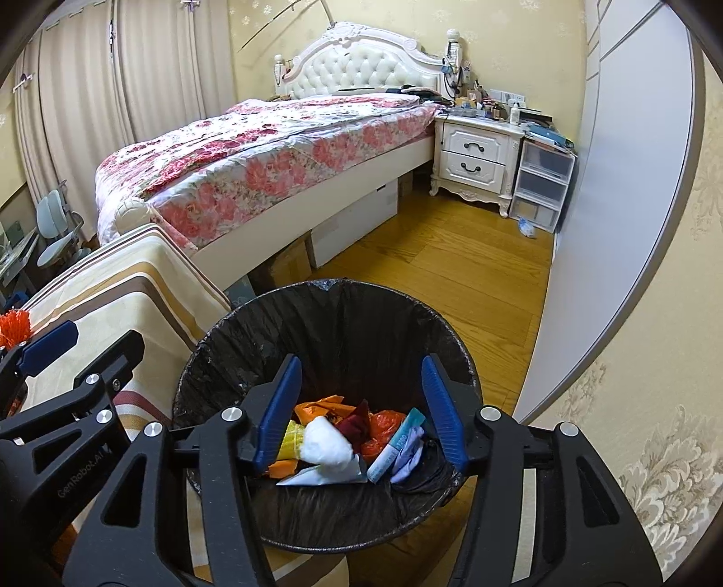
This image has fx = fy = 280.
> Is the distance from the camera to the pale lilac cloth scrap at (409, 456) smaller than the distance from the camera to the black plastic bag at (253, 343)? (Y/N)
Y
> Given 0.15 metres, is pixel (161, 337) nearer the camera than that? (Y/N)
N
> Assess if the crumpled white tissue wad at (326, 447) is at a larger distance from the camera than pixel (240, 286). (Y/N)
N
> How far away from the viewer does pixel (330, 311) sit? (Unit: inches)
12.1 inches
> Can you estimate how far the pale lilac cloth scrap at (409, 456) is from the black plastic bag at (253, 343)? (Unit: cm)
19.7 centimetres
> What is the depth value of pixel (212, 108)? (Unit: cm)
220.9 centimetres
